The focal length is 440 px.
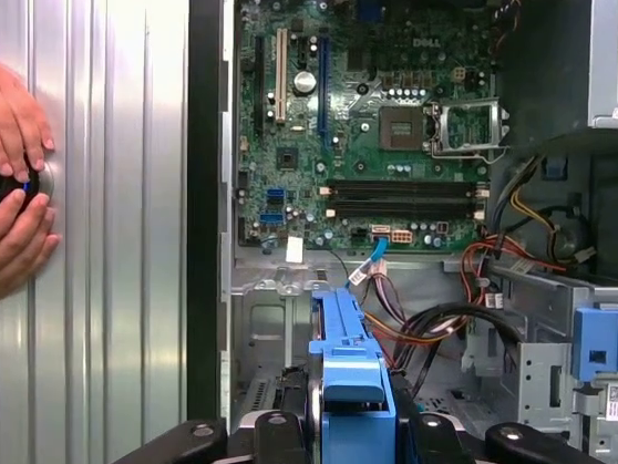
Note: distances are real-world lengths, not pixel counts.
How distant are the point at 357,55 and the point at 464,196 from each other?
17.0cm

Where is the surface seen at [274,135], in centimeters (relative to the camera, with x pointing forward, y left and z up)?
(42.3, 3.4, 9.3)

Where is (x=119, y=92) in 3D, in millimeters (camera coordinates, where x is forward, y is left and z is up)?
(439, 191, 141)

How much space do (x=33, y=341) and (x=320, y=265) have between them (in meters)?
0.31

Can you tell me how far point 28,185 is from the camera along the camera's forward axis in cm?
41.8

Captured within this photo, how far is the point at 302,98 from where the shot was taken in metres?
0.42

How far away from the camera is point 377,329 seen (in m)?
0.39

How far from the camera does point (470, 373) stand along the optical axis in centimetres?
44.5

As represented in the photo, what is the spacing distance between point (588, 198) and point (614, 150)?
0.07m

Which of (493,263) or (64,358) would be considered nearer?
(493,263)

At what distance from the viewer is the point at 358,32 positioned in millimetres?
418

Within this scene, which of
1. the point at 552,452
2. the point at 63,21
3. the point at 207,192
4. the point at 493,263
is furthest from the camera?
the point at 63,21

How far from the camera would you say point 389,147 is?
0.42 m

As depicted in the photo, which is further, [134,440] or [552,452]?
[134,440]

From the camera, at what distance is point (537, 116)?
0.35m

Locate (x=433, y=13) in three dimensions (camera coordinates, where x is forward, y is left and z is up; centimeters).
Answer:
(41.6, -11.9, 20.9)

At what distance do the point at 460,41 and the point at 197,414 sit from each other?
15.51 inches

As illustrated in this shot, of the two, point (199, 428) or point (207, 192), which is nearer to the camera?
point (199, 428)

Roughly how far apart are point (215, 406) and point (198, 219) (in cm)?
11.9

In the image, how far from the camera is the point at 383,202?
420mm

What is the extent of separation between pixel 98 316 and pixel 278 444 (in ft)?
1.35

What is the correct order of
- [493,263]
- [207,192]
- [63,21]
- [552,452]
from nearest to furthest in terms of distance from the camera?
[552,452] → [207,192] → [493,263] → [63,21]

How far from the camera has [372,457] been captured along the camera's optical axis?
116mm
